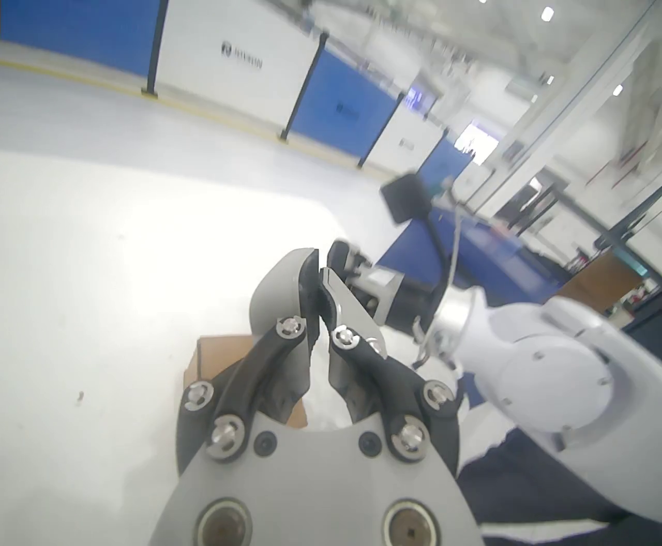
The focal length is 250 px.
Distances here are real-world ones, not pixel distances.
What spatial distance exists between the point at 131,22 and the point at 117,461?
3.071 m

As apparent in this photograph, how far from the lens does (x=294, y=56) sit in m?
2.434

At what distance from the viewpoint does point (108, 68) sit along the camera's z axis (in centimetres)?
199.1

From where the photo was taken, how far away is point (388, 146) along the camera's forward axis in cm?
378.7

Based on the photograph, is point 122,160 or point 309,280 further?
point 122,160

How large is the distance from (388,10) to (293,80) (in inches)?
130.52

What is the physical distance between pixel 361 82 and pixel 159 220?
342.4 cm

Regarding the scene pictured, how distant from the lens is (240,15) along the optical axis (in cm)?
203.1

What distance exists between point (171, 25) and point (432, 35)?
4.812 m

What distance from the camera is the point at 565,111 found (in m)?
3.677

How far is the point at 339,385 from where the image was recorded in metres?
0.094

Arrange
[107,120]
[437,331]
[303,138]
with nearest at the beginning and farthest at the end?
[437,331], [107,120], [303,138]

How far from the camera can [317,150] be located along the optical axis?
3.439 metres

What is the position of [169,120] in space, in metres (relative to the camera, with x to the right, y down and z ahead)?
(-1.337, -1.339, 2.093)

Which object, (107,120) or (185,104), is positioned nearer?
(107,120)

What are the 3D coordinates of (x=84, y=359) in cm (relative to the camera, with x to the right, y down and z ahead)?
(-21.9, 8.0, 21.5)

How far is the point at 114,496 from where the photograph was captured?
166 mm

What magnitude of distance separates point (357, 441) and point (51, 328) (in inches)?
12.16

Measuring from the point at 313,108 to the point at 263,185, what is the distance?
5.193 feet

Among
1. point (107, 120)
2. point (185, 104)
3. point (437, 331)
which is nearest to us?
point (437, 331)

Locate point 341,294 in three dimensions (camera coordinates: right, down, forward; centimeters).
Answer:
(0.9, 1.1, 11.8)

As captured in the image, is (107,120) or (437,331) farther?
(107,120)

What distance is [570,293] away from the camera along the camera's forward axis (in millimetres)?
485
